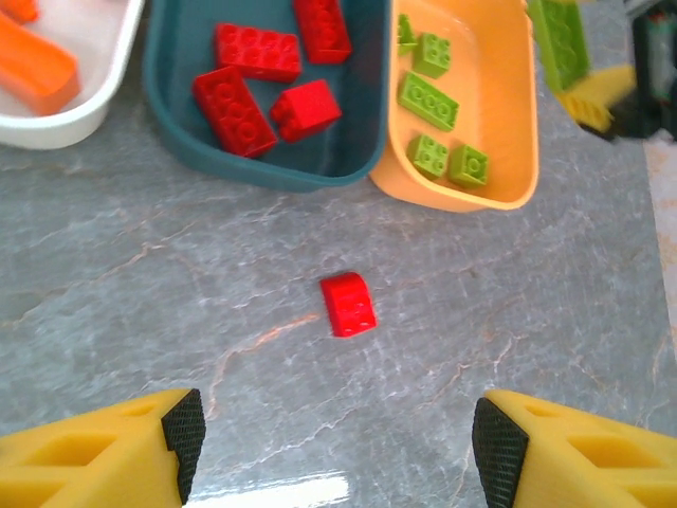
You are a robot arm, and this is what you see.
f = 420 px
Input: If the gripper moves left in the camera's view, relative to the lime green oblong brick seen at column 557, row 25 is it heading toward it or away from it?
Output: away from it
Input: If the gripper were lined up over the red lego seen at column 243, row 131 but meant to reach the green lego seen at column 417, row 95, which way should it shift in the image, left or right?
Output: right
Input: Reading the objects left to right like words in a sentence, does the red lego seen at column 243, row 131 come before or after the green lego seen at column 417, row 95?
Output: before
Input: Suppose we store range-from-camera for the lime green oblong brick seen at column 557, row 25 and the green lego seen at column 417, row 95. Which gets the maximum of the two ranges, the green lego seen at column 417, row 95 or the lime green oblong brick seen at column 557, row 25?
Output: the green lego
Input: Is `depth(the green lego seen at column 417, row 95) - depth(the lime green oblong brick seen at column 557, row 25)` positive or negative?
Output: positive
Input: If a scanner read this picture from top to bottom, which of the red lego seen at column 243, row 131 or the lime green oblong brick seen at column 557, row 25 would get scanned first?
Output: the lime green oblong brick
